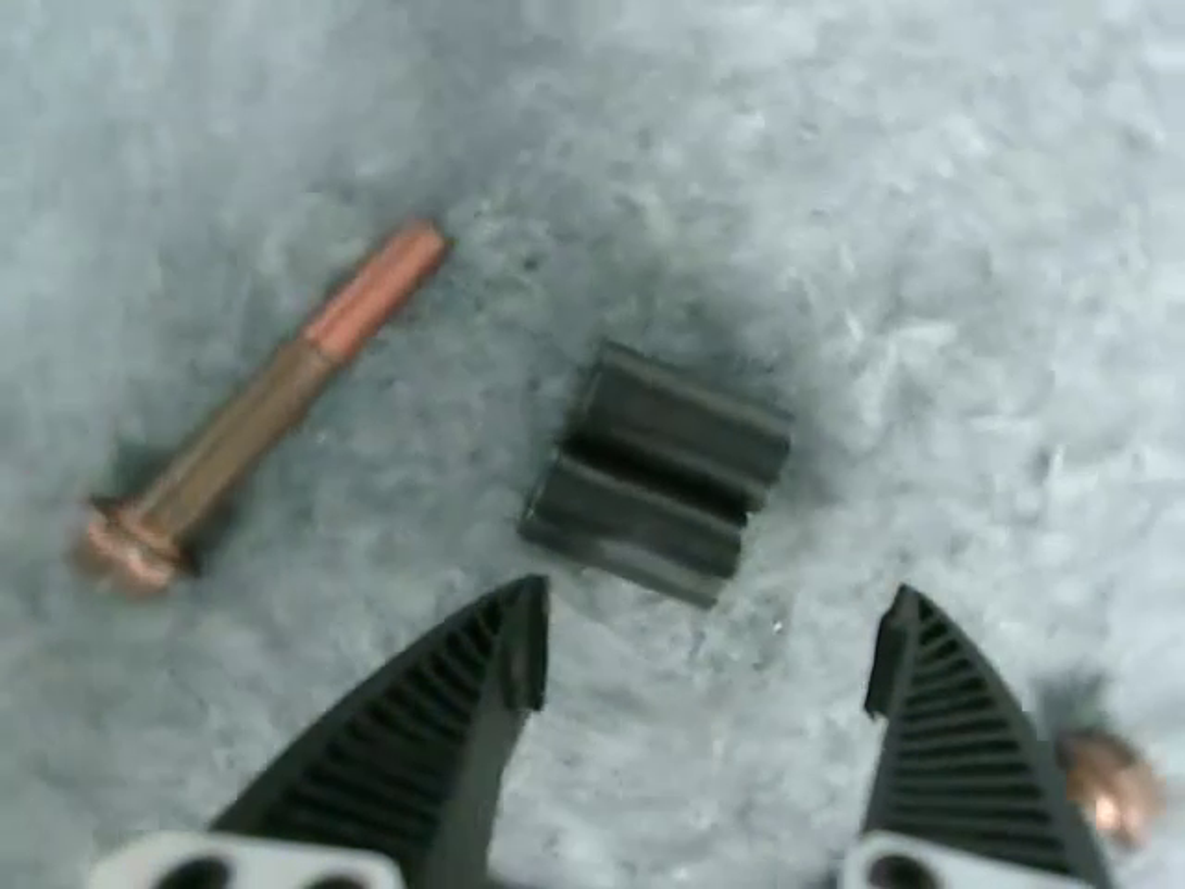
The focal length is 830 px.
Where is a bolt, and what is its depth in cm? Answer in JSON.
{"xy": [261, 417], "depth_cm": 13.0}
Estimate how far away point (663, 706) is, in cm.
14.0
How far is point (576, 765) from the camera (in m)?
0.14
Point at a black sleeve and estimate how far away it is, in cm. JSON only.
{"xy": [658, 473], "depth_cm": 13.3}
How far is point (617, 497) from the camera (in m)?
0.13
